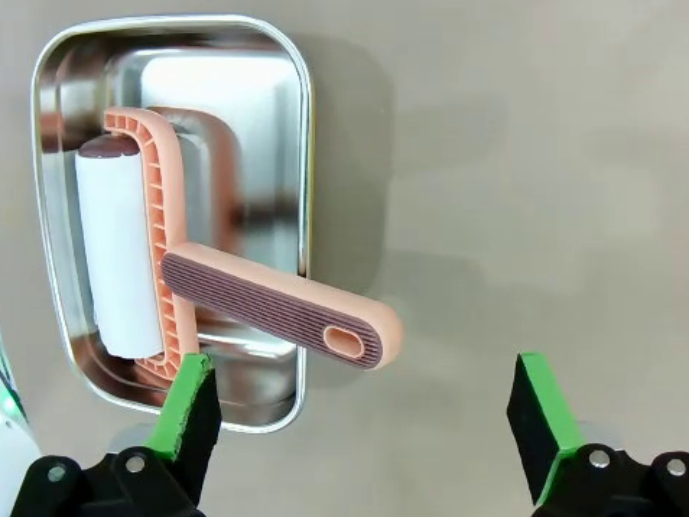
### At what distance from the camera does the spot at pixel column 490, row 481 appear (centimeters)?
Roughly 30 centimeters from the viewpoint.

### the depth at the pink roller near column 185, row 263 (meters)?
Looks like 0.22 meters.

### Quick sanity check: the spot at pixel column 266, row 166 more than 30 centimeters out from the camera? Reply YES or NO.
NO

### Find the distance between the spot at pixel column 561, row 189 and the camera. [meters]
Maybe 0.23 meters.

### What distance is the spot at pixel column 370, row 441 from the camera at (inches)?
It's roughly 12 inches from the lens.

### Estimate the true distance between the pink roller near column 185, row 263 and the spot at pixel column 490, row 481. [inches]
Somewhere around 9 inches.

